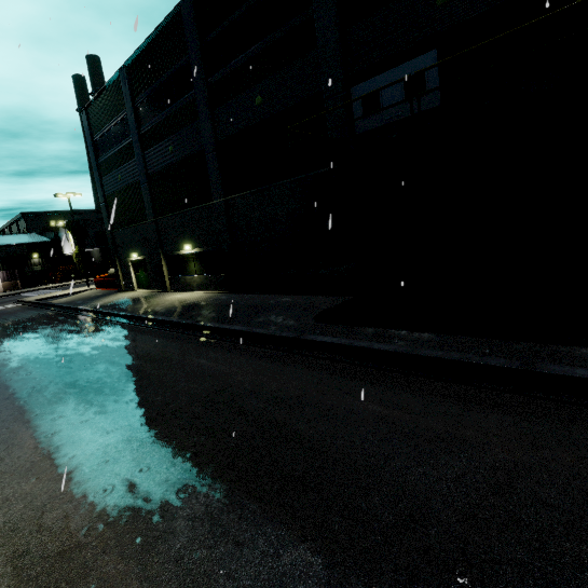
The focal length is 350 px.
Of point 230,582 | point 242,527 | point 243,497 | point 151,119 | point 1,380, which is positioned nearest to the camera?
point 230,582

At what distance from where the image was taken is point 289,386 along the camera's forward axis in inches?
269

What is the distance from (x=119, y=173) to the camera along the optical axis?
84.9ft

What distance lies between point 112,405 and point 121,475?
269 cm

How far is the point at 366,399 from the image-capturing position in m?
5.94

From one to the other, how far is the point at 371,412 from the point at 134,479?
11.5ft

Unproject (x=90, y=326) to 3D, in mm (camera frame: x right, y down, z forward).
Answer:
(-9603, 1502, 16189)

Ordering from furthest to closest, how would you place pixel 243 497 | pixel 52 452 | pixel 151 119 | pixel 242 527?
pixel 151 119 > pixel 52 452 > pixel 243 497 > pixel 242 527

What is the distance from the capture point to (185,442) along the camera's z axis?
5409 millimetres

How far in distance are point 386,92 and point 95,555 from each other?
43.6 feet

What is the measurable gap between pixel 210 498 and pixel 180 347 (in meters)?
6.90

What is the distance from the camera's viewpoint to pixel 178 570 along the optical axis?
332 centimetres

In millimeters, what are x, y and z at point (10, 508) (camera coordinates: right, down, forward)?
(-3629, 2736, 4472)

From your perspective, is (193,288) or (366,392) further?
(193,288)

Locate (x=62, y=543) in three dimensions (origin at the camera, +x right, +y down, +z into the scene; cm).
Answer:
(-252, 270, 382)

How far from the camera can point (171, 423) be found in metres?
6.06

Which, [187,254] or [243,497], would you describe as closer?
[243,497]

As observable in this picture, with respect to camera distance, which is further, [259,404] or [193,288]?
[193,288]

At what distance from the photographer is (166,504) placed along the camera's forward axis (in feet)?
13.7

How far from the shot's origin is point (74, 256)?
57153mm

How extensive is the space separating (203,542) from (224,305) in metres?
12.8

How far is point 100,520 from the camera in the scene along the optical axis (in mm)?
4062

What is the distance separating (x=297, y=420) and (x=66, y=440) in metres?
4.01
